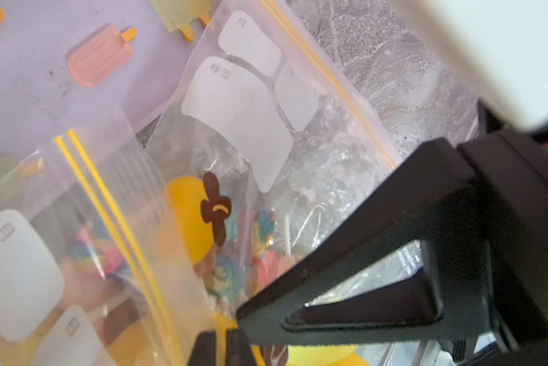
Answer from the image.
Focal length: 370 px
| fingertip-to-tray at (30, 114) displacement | left 7 cm, up 3 cm, forward 7 cm |
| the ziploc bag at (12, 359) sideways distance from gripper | left 5 cm |
